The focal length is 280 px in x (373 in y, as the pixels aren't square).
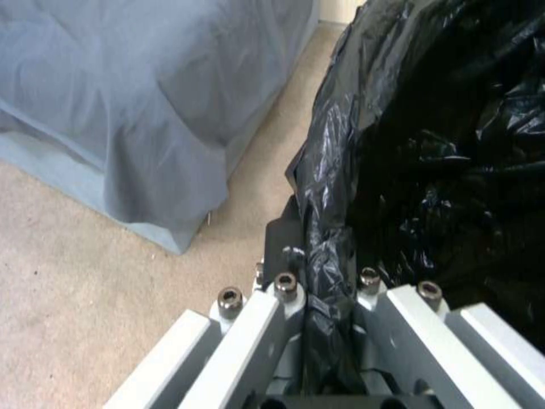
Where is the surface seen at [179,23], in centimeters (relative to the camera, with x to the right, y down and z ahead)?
(-13.3, -19.6, 38.4)

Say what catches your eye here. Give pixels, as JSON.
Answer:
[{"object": "black liner", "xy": [330, 267]}]

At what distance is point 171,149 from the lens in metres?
0.366

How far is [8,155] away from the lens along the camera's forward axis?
712 mm

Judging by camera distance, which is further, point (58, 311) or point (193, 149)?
point (58, 311)

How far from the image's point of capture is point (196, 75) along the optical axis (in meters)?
0.391

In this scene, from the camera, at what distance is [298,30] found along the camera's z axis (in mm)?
695

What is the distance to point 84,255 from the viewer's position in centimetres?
58.1

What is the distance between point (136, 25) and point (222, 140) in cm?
18.0

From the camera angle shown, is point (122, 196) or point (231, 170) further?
point (231, 170)

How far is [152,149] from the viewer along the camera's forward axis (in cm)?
35.7

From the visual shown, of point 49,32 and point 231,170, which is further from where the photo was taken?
point 231,170

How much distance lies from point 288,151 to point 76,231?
50.3cm

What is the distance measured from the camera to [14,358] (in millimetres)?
486

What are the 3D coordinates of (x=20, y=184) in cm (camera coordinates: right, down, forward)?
(-66.8, -5.0, 71.5)

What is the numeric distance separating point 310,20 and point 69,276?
2.601 ft

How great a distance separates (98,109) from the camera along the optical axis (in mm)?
334

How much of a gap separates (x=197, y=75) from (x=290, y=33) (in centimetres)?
33.3
